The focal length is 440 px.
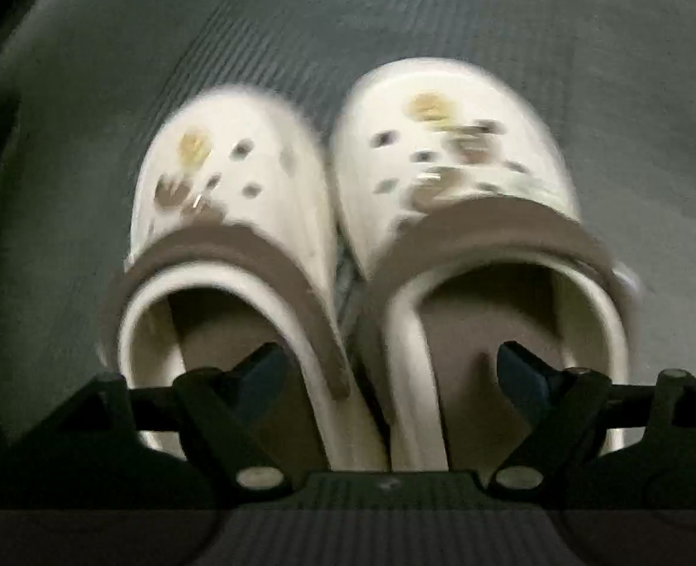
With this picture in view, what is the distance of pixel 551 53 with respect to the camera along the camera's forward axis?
8.11 inches

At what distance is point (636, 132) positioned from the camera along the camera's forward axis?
0.19 meters

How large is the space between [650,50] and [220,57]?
26.5cm

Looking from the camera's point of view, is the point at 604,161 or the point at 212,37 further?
the point at 212,37

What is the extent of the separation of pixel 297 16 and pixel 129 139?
12.1 centimetres

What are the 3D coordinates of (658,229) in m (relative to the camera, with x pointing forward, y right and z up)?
(0.170, 0.144, 0.024)

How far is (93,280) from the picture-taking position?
0.19 m

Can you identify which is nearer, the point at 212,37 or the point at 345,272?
the point at 345,272

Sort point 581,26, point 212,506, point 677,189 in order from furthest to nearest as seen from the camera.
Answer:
point 581,26 → point 677,189 → point 212,506

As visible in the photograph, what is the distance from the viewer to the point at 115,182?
204mm

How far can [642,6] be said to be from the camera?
0.719 ft

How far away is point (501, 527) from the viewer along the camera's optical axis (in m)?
0.05

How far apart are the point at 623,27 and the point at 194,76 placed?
0.27 meters

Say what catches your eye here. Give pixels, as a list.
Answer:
- white clogs [359, 244]

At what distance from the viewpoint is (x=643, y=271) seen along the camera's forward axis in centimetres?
16.5

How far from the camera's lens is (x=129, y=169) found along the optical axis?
206 millimetres

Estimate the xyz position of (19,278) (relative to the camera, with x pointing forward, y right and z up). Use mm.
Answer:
(194, -180, 0)

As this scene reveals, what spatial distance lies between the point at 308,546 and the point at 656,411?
66 millimetres
